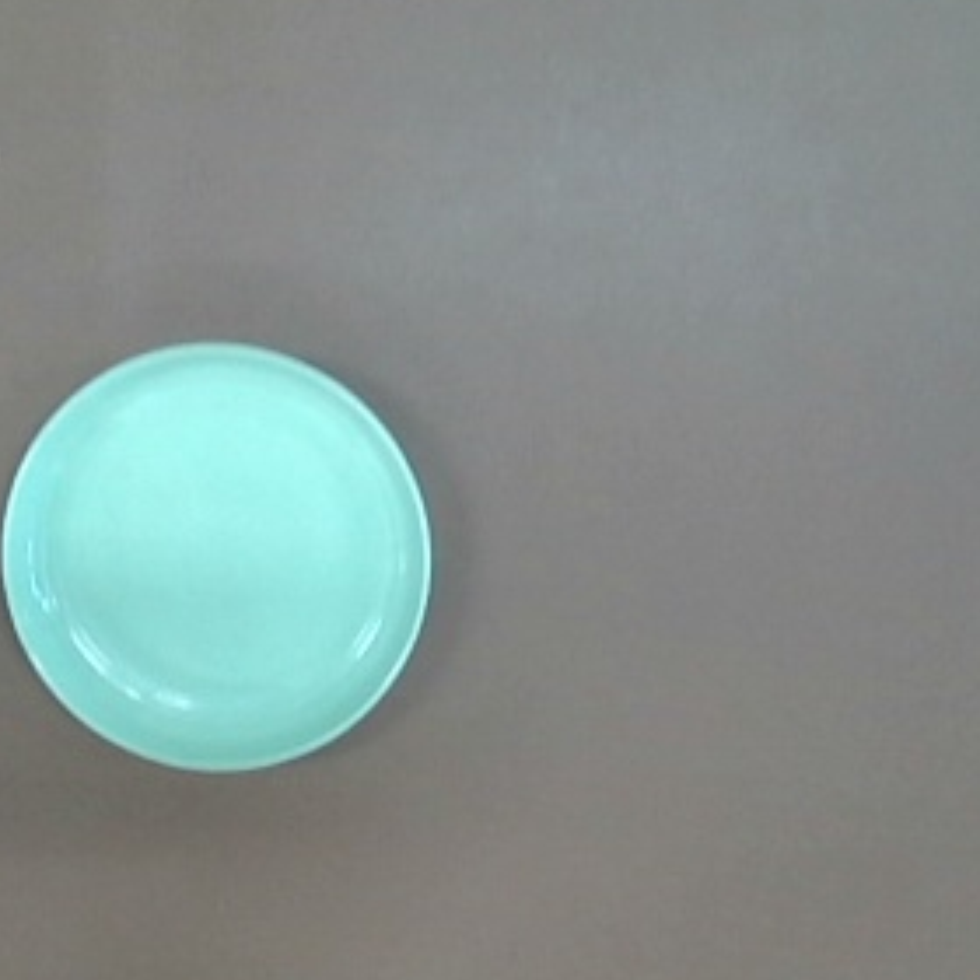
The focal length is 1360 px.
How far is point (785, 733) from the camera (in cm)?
66.3
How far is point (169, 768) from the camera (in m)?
0.67
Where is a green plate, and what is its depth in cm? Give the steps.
Pixel: (215, 540)
Endpoints: (217, 344), (217, 768)
Span in pixels = 768 − 344 = 424 px
True span ≈ 19.9 cm
Depth = focal length × true span ÷ span in pixels = 1360 × 19.9 ÷ 424 = 63.8 cm
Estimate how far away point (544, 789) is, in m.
0.67
